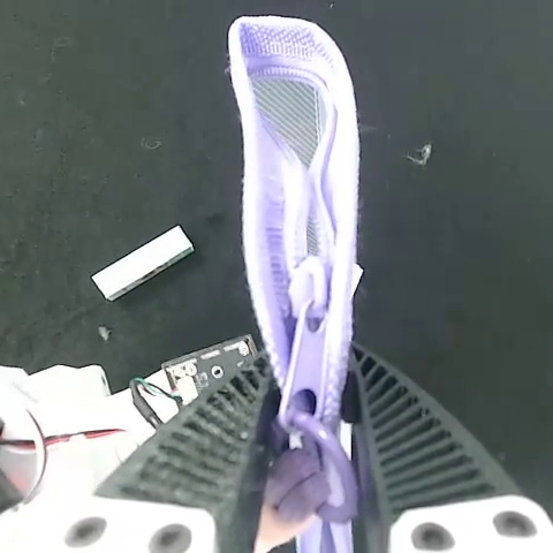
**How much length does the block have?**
2.4 inches

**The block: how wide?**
0.8 inches

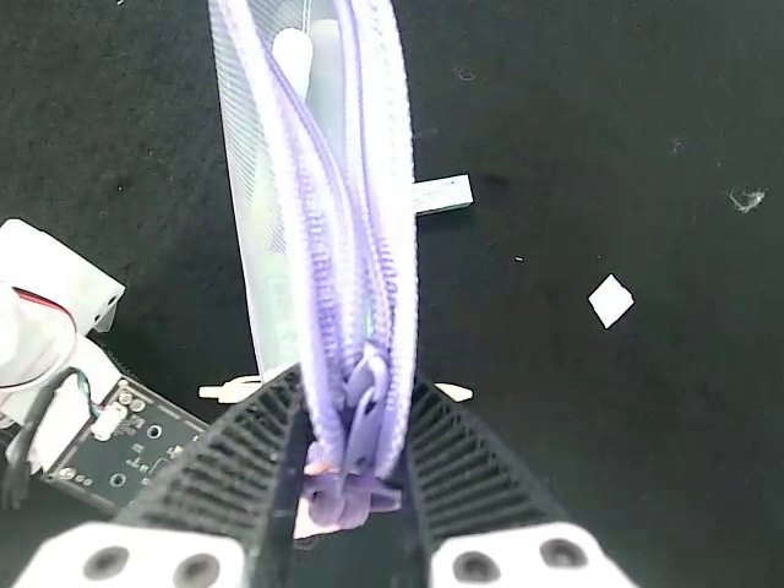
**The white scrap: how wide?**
0.9 inches

